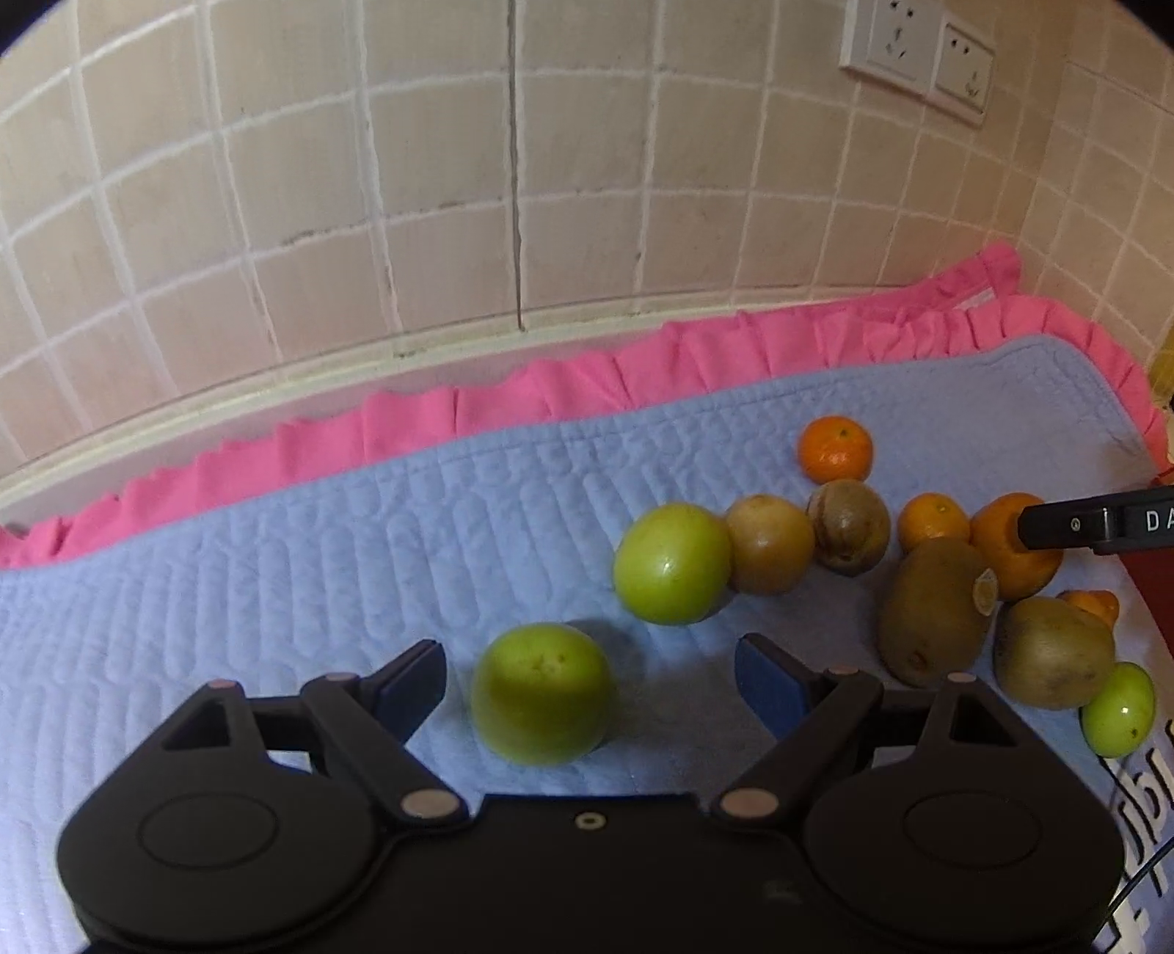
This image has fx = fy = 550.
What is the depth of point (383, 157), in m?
0.214
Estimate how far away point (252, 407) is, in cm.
27.3
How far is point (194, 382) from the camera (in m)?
0.259
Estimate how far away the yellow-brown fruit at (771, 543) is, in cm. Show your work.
Actual span ~ 4.2 cm
Endpoints: (766, 494), (777, 594)
Span in the image = sqrt((777 - 766)**2 + (594 - 494)**2) = 101 px
Distance = focal length * actual span / span in the image = 550 * 4.2 / 101 = 22.9 cm
